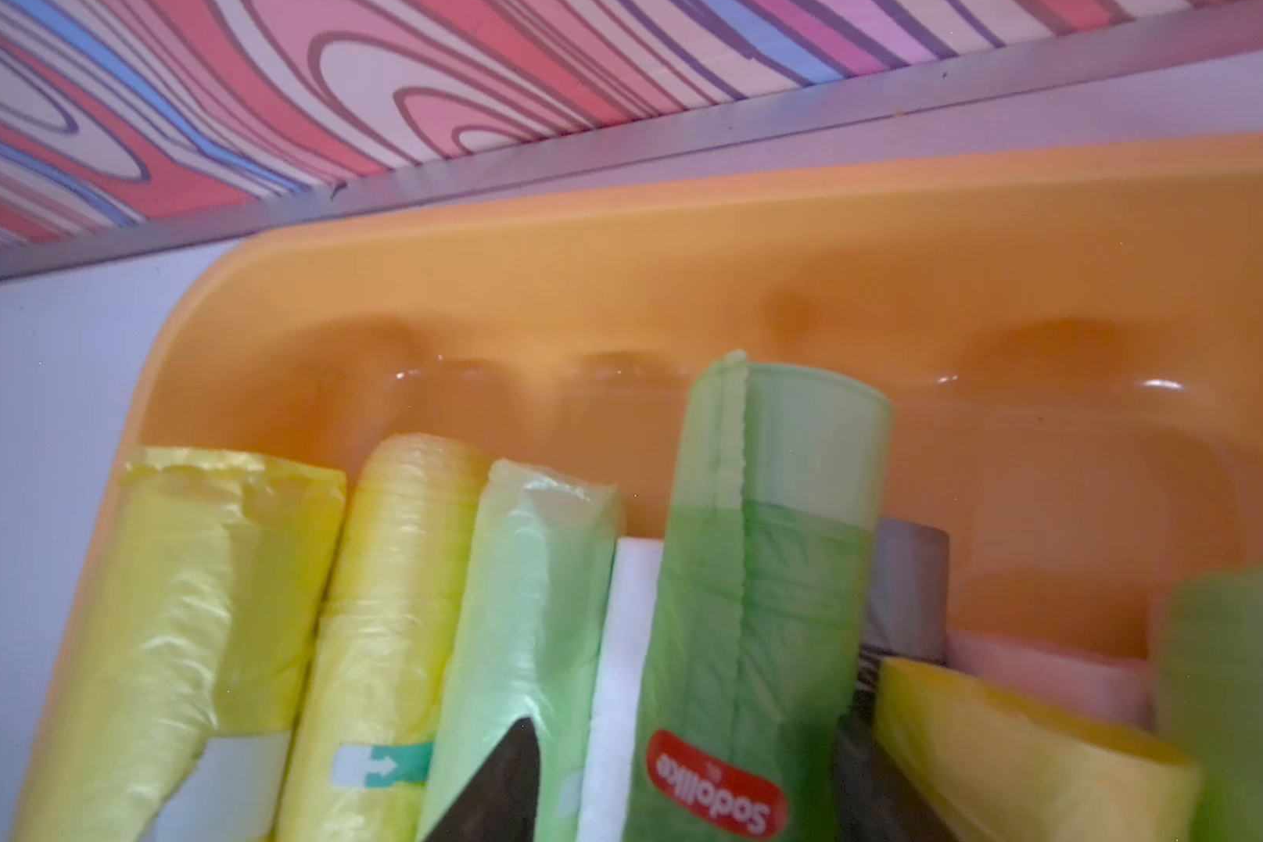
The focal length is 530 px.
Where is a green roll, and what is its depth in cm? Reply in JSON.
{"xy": [752, 658], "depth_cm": 9.1}
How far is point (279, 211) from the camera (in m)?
0.305
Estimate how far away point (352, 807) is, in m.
0.142
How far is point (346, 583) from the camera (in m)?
0.154
